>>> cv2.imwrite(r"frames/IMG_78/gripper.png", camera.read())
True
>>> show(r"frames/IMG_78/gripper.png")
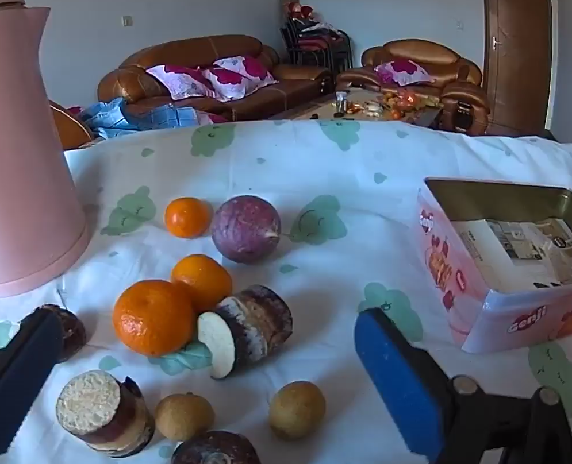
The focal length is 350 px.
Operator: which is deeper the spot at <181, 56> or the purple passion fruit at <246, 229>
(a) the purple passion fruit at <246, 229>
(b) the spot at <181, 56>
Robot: (b)
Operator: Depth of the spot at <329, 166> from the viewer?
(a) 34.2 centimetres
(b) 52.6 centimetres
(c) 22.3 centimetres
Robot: (a)
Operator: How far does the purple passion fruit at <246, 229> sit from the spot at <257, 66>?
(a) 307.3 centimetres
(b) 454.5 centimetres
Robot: (a)
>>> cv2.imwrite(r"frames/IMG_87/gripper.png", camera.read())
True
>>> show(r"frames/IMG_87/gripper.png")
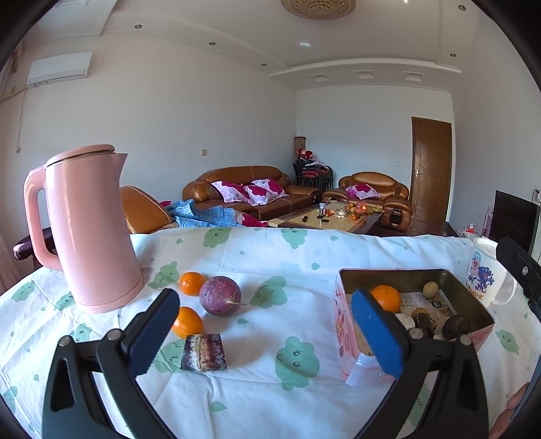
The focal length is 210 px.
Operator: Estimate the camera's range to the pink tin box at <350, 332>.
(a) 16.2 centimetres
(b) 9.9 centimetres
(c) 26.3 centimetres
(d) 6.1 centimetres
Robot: (a)
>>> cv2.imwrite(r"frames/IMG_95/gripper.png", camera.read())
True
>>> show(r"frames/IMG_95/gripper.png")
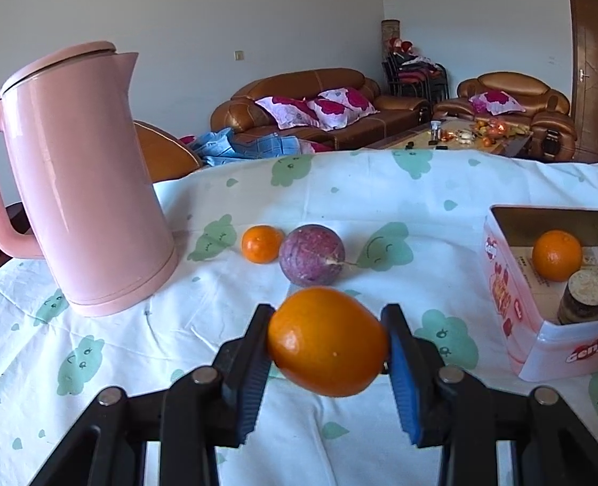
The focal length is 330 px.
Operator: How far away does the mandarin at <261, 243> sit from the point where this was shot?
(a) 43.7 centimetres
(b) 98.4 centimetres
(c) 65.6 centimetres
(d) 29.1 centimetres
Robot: (d)
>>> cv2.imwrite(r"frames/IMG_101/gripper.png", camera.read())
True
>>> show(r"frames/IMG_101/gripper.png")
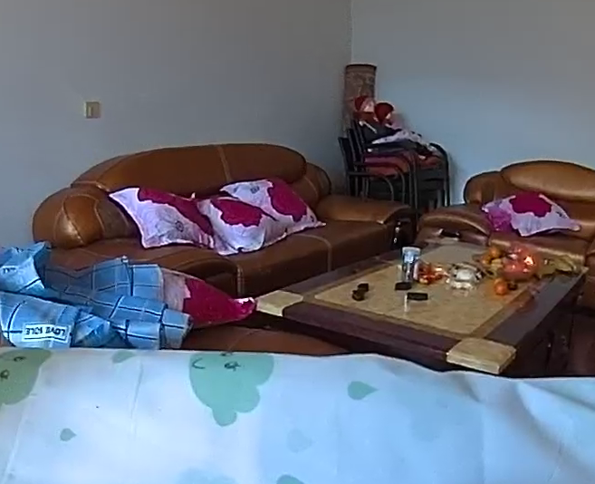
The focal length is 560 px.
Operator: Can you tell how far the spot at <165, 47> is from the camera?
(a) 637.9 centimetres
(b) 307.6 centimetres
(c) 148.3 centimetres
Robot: (b)
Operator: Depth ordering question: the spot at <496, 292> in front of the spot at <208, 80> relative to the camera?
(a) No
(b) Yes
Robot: (b)
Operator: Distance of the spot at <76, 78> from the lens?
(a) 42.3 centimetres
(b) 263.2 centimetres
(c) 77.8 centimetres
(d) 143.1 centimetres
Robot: (b)
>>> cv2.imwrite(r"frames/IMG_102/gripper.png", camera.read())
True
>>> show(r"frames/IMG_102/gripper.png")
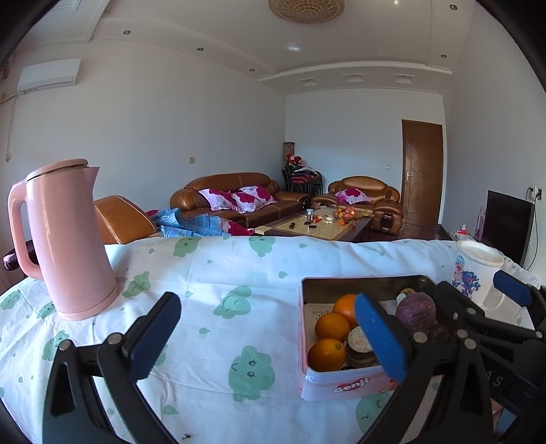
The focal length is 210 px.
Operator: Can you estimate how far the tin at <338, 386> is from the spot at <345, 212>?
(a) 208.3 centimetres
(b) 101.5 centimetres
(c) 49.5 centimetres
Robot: (a)
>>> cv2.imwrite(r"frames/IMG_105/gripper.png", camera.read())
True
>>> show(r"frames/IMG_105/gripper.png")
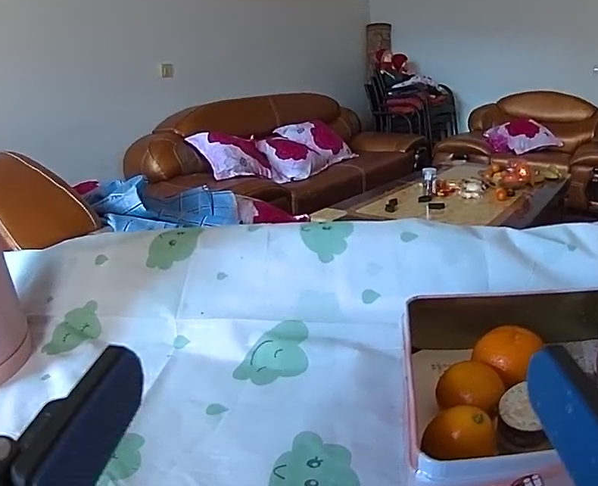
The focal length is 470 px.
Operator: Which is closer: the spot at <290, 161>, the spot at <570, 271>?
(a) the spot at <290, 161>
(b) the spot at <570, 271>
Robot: (b)
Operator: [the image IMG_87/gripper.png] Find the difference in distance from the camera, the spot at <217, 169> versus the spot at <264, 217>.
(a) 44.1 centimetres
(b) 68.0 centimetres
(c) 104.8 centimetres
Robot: (a)
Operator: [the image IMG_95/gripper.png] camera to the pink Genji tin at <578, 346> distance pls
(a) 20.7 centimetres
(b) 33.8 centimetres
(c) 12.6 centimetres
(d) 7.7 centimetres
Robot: (c)
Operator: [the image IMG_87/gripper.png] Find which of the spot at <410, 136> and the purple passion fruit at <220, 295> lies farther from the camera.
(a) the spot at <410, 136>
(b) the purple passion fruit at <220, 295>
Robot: (a)
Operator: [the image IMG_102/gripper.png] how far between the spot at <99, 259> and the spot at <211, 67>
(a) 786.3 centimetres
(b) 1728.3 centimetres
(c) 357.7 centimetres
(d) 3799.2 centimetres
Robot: (c)
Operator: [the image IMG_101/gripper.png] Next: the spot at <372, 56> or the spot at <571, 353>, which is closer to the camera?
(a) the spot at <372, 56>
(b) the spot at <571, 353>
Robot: (b)
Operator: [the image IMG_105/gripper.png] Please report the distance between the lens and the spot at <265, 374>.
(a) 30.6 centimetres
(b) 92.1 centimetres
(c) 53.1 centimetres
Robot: (a)
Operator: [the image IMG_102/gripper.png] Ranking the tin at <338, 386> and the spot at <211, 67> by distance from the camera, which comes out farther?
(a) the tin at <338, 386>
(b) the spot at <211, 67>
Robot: (b)
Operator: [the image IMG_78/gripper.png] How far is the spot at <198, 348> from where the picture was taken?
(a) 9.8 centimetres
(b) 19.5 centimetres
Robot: (b)
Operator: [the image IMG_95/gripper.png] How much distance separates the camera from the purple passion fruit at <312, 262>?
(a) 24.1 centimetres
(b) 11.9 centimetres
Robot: (a)
